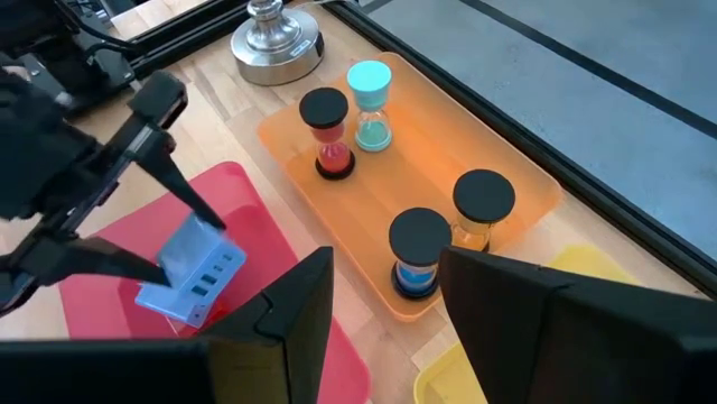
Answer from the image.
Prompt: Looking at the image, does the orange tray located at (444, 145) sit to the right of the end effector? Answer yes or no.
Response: Yes

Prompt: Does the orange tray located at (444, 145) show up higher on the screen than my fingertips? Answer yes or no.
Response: Yes.

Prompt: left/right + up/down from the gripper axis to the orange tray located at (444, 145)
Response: Shift 9.2cm right and 3.4cm down.

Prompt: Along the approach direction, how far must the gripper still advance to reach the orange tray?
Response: 33.3cm or so.

